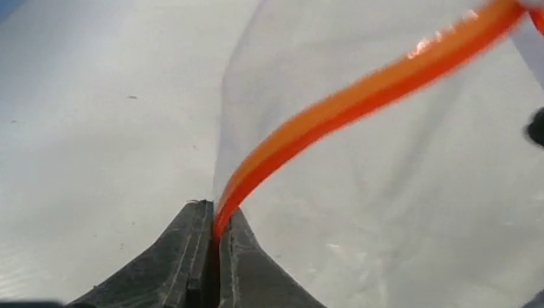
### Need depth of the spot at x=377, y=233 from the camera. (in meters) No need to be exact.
The spot at x=377, y=233 sits about 0.47m away.

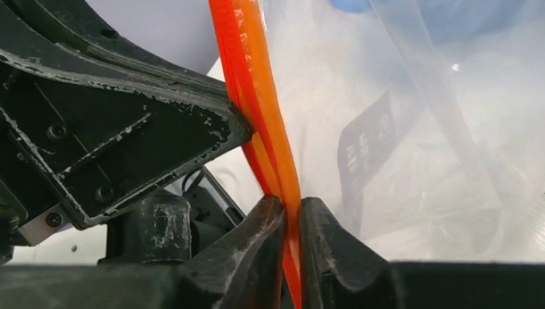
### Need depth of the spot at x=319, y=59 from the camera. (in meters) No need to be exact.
The spot at x=319, y=59 sits about 0.48m away.

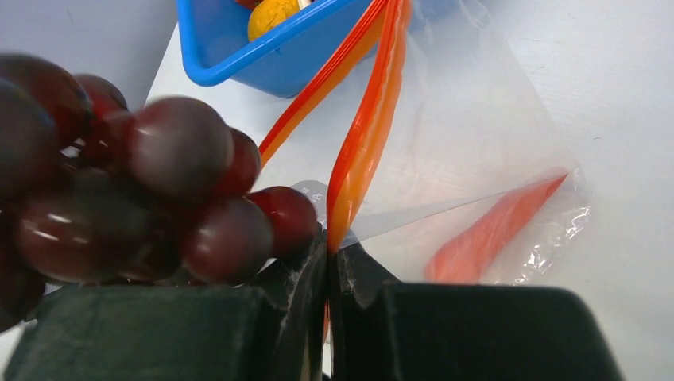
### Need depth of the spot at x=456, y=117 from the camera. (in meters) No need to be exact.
The spot at x=456, y=117 sits about 0.34m away.

